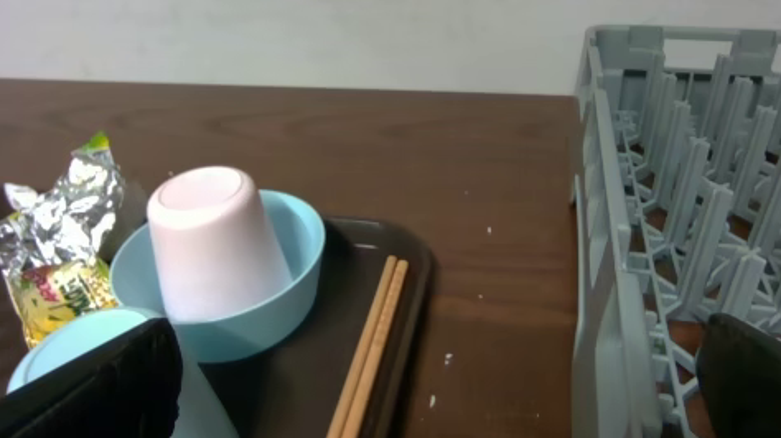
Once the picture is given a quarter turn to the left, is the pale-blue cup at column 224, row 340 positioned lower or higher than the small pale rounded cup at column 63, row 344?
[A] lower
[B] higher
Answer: [B]
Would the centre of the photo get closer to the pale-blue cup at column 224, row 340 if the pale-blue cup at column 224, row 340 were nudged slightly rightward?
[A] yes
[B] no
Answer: [A]
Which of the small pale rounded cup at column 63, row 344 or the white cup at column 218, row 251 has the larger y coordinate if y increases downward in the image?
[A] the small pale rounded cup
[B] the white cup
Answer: [A]
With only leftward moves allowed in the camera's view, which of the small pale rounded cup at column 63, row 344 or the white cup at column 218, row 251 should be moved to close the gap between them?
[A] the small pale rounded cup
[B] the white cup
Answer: [B]
